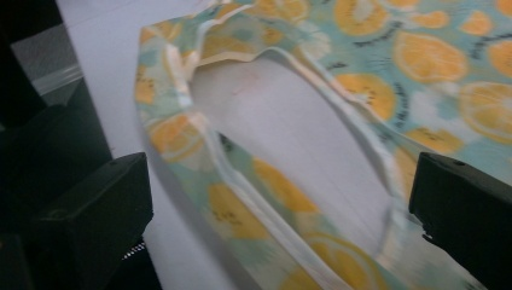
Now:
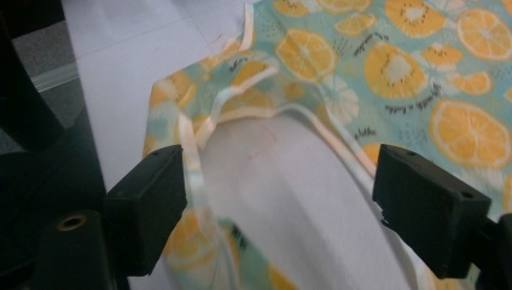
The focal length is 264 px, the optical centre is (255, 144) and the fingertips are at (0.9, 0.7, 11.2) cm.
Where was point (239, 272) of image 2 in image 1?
[229, 162]
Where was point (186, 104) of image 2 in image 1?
[172, 39]
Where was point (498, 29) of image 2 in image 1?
out of view
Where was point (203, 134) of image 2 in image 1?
[189, 66]
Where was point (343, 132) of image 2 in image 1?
[317, 65]
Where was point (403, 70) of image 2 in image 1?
[368, 10]
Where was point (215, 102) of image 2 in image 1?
[198, 32]
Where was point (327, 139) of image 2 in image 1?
[303, 73]
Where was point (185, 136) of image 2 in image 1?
[173, 60]
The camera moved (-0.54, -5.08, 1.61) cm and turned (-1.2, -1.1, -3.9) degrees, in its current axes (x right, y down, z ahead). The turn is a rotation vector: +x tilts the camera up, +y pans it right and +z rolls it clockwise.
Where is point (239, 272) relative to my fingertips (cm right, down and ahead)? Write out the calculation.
In image 1: (229, 162)
Lens distortion: small
With the camera's turn undone = (229, 162) rotated by (1.2, 1.1, 3.9) degrees = (233, 155)
Parallax in y = 155 − 272 = -117 px
Pixels from centre = 155 − 144 = 11 px
Depth = (focal length × move down − pixels from centre × move ahead) / parallax = (264 × (-5.08) − 11 × 1.61) / (-117) = (-1341.12 − 17.71) / (-117) = -1358.83 / (-117) = 11.6 cm
Right of the camera = (x − centre x) × depth / focal length = (239 − 255) × 11.6 / 264 = -0.7 cm
Down from the camera = (y − centre y) × depth / focal length = (272 − 144) × 11.6 / 264 = 5.6 cm
Offset = (right, down, depth) − fingertips = (-0.7, 5.6, 11.6) − (0.9, 0.7, 11.2) = (-1.6, 4.9, 0.4) cm
If I closed now, would that point be between the fingertips? no
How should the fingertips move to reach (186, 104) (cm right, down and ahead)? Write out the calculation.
In image 1: (172, 39)
Lens distortion: small
With the camera's turn undone = (172, 39) rotated by (1.2, 1.1, 3.9) degrees = (184, 28)
Parallax in y = 28 − 104 = -76 px
Pixels from centre = 28 − 144 = -116 px
Depth = (focal length × move down − pixels from centre × move ahead) / parallax = (264 × (-5.08) − (-116) × 1.61) / (-76) = (-1341.12 − (-186.76)) / (-76) = -1154.36 / (-76) = 15.2 cm
Right of the camera = (x − centre x) × depth / focal length = (186 − 255) × 15.2 / 264 = -4.0 cm
Down from the camera = (y − centre y) × depth / focal length = (104 − 144) × 15.2 / 264 = -2.3 cm
Offset = (right, down, depth) − fingertips = (-4.0, -2.3, 15.2) − (0.9, 0.7, 11.2) = (-4.9, -3.0, 4.0) cm
If I closed now, would that point be between the fingertips? no
